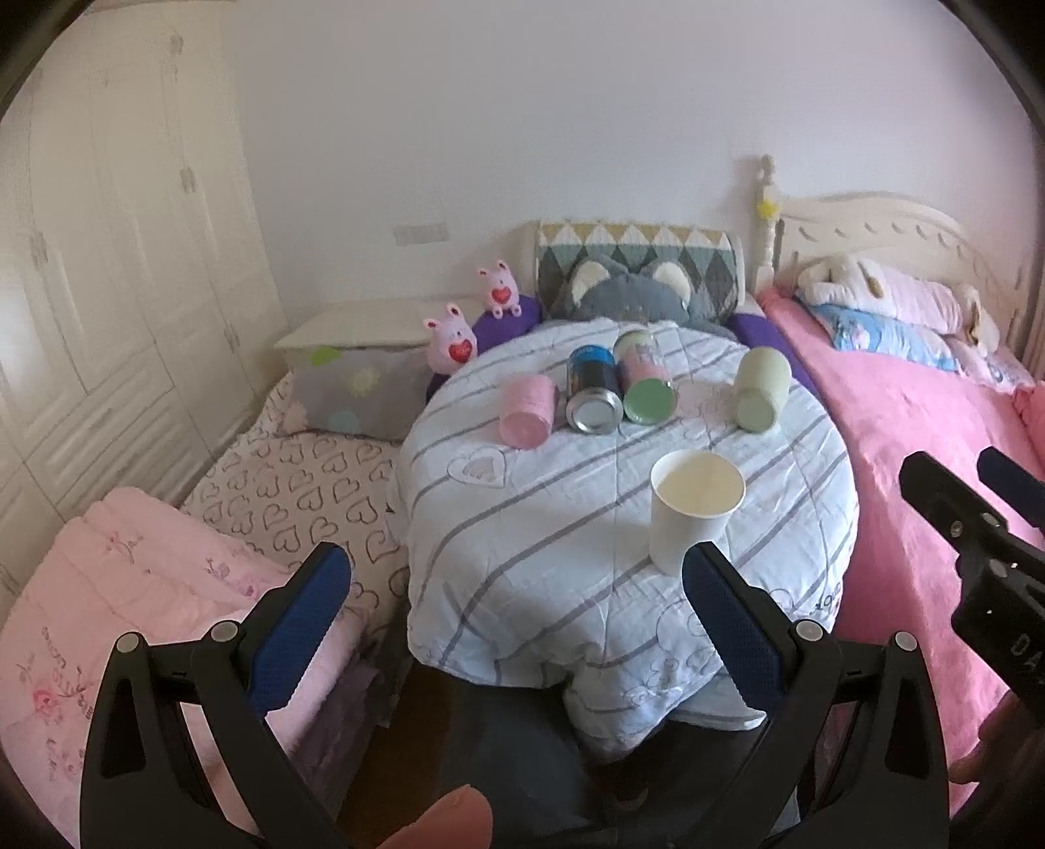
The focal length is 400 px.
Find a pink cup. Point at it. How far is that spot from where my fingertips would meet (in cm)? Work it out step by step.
Where the fingertips would meet: at (512, 534), depth: about 13.1 cm
Pink cup: at (528, 418), depth: about 42.2 cm
Ahead = object depth - fingertip depth = 42.2 - 13.1 = 29.1 cm
Right of the fingertips: about 1.6 cm
Down from the fingertips: about -4.6 cm
Distance = sqrt(ahead^2 + right^2 + down^2) = sqrt(29.1^2 + 1.6^2 + (-4.6)^2) = 29.5 cm
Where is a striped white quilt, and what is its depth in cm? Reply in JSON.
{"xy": [556, 522], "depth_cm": 35.8}
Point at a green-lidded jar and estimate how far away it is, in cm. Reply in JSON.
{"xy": [646, 386], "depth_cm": 43.6}
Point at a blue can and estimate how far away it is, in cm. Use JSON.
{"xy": [593, 391], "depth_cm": 42.8}
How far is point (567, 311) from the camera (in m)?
1.185
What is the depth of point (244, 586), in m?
0.574
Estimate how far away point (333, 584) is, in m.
0.095
